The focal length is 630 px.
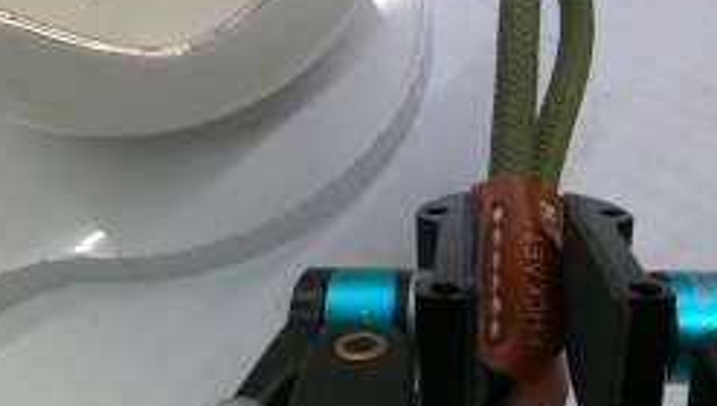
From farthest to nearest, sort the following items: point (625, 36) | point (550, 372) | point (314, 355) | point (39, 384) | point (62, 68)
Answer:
point (625, 36)
point (39, 384)
point (62, 68)
point (550, 372)
point (314, 355)

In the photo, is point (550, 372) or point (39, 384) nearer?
point (550, 372)

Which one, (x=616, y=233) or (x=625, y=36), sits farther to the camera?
(x=625, y=36)

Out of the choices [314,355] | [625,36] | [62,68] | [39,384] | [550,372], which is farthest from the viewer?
[625,36]

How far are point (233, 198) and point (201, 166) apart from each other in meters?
0.015

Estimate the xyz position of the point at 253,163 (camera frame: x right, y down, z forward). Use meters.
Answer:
(-0.029, -0.011, 0.191)

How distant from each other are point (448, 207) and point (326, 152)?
9.0 cm

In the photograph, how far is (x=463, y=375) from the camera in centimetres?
7.5

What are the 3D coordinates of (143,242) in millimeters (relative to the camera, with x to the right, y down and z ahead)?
(-58, 11, 185)

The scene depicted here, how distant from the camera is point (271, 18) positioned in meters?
0.143

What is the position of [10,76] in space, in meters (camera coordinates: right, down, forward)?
(-0.070, -0.026, 0.142)

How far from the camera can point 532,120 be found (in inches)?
4.78

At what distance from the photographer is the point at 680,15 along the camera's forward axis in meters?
0.212

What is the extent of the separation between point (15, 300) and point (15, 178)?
0.115 ft

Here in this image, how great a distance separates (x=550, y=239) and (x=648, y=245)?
0.090 meters

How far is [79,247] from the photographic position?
0.613 feet

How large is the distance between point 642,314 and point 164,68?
0.110 meters

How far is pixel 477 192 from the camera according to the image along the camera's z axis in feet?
0.389

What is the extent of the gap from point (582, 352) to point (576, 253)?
0.015 metres

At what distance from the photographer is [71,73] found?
0.140 m

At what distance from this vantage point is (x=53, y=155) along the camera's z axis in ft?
0.658

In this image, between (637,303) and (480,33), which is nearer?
(637,303)

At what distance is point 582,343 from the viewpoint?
0.086 meters
